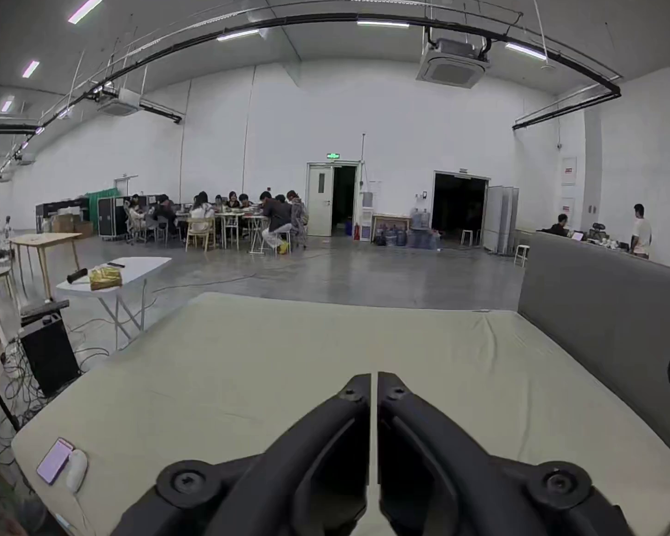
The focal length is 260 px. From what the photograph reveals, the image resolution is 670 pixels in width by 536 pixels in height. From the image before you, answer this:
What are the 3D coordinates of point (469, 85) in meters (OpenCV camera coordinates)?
(2.181, -3.108, 3.299)

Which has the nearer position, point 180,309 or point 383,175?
point 180,309

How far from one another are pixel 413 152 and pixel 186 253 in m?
6.068

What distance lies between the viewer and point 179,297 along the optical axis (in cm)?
269.9

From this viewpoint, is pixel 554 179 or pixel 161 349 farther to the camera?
pixel 554 179

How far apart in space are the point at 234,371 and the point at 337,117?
722.7 cm

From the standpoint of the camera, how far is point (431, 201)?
21.881ft

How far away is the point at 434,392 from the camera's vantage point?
29.78 inches

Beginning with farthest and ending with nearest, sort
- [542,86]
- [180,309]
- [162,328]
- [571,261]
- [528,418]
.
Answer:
[542,86], [180,309], [162,328], [571,261], [528,418]

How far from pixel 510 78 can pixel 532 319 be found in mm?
8166

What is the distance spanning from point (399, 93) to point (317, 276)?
5.818 meters

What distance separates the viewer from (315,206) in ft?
23.817

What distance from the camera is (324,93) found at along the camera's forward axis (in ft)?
20.824

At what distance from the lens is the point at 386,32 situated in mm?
4527

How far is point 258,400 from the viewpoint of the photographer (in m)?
0.725

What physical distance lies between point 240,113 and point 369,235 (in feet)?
17.699

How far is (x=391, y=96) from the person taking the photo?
20.087 feet

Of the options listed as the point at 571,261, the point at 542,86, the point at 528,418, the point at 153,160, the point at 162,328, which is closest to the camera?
the point at 528,418

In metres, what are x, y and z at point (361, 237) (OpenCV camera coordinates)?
(0.702, -0.815, 7.011)

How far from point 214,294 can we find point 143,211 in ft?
20.775

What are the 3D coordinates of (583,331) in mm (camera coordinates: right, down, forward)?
(1047, 291, 752)

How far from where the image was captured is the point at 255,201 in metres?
7.363

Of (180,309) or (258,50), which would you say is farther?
(258,50)
